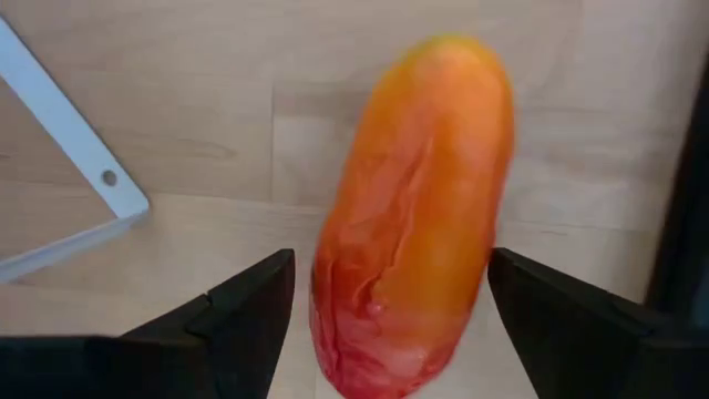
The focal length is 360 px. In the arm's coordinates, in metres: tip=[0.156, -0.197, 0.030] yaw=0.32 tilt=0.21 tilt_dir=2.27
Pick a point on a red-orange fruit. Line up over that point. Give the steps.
Red-orange fruit: pixel (415, 211)
Where the gripper would land: (390, 261)
Error right in the image ≈ 0.006 m
Error up in the image ≈ 0.018 m
Image right, in the arm's axes = (cos(yaw), sin(yaw)) = (cos(0.32), sin(0.32)) = (0.949, 0.315)
Image up, in the arm's axes = (-sin(yaw), cos(yaw)) = (-0.315, 0.949)
Move = error right × image right + error up × image up = 0.006 × (0.949, 0.315) + 0.018 × (-0.315, 0.949) = (0.000, 0.019) m
New position = tip + move = (0.156, -0.197) + (0.000, 0.019) = (0.156, -0.178) m
Distance to move = √(0.000² + 0.019²) = 0.019 m
Lined up to begin with (within 0.02 m)? 0.019 < 0.02, so yes
